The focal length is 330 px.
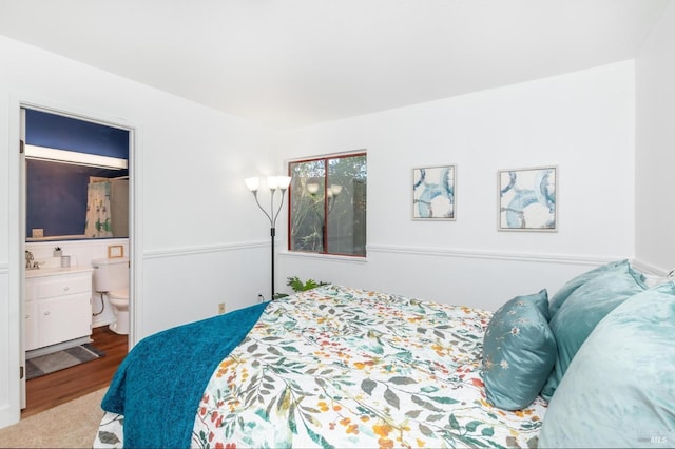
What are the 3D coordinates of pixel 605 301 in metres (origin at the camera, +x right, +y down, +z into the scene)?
(0.87, 0.25, 1.07)

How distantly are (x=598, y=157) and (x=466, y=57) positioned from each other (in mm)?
1290

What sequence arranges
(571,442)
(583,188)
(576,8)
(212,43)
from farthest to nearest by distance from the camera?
(583,188) → (212,43) → (576,8) → (571,442)

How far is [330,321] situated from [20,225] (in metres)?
2.18

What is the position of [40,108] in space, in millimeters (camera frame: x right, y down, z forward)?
(-2068, -812, 2312)

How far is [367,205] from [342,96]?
117 cm

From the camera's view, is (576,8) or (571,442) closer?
(571,442)

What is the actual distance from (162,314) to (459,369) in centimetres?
273

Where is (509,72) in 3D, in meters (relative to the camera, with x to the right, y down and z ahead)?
(1.37, -1.21, 2.63)

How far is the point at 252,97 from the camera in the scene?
126 inches

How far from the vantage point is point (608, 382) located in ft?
2.33

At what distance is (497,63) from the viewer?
2.49 m

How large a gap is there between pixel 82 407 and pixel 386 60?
3240 millimetres

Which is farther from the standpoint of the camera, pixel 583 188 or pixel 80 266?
pixel 80 266

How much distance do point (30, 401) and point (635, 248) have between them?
4.51 meters

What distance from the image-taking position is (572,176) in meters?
2.64

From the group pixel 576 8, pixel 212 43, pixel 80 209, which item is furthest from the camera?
pixel 80 209

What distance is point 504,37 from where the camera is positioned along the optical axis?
2.14 meters

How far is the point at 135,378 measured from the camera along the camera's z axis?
4.98 ft

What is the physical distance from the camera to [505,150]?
2891mm

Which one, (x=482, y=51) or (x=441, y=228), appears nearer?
(x=482, y=51)

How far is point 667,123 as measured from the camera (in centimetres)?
189

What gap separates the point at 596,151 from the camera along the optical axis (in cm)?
256
